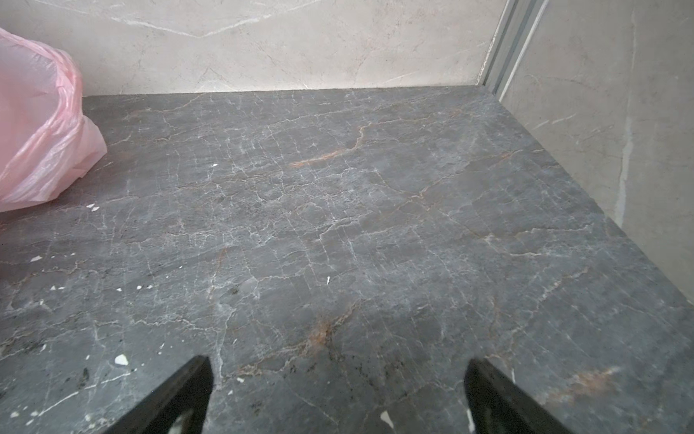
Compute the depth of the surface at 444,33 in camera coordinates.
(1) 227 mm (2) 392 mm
(2)
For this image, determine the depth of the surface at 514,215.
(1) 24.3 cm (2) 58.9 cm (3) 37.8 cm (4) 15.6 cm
(1)
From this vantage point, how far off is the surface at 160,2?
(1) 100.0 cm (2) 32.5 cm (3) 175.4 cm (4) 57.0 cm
(2)
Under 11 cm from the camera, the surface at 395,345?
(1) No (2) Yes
(1)
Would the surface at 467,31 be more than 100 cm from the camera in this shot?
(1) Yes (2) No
(2)
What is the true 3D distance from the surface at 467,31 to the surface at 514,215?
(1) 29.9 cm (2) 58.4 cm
(1)
